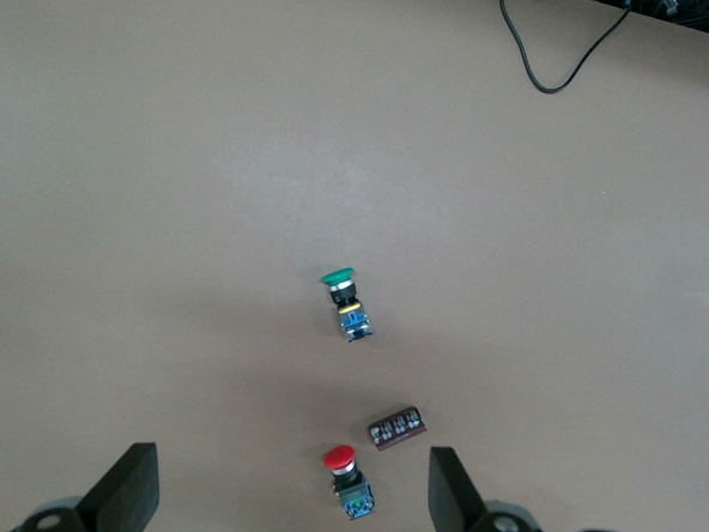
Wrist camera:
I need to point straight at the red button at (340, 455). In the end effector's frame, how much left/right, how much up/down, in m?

It's 0.028 metres to the right and 0.176 metres down.

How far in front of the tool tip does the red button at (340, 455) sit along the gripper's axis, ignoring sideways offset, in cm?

That'd be 35.7 centimetres.

